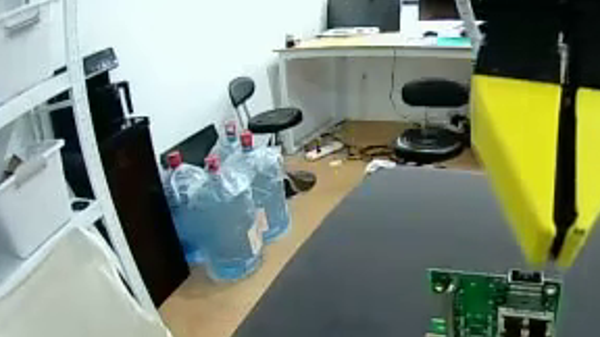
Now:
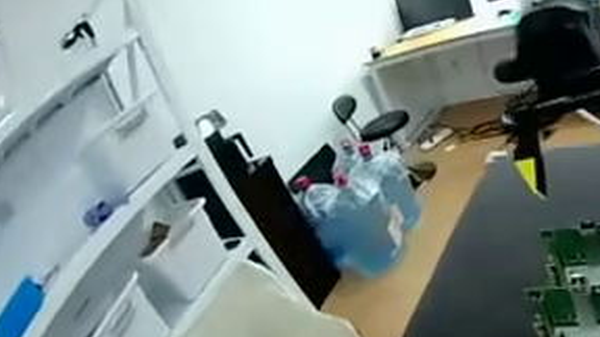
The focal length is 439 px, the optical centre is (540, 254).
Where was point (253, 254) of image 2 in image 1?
[98, 223]
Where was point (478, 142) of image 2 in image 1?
[364, 163]
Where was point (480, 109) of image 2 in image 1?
[376, 130]
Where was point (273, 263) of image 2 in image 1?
[118, 240]
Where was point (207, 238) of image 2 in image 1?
[55, 188]
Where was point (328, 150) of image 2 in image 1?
[211, 132]
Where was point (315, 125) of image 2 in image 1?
[206, 101]
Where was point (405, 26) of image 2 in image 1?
[329, 23]
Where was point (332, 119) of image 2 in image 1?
[225, 99]
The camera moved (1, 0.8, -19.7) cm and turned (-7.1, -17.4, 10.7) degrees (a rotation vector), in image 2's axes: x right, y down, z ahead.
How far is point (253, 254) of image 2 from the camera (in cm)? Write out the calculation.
Match in image 1: (98, 223)
Lens distortion: too large to triangulate
Depth ~ 145.4 cm
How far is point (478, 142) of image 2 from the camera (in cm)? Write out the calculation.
Match in image 1: (364, 163)
Lens distortion: too large to triangulate
Depth ~ 286.4 cm
